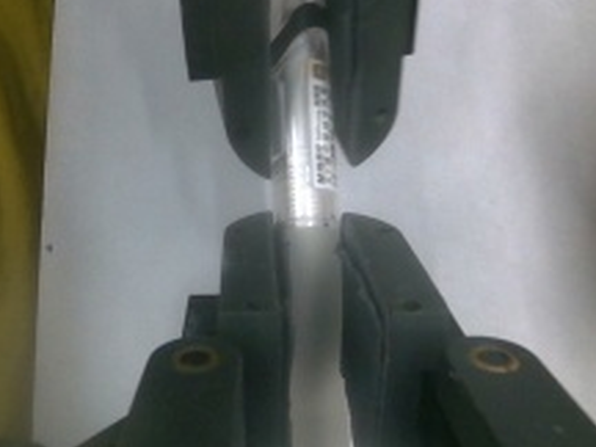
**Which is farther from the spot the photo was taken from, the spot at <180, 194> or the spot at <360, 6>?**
The spot at <180, 194>.

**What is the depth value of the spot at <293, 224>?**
~8.7 cm.

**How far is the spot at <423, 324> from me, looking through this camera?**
~7.1 cm.

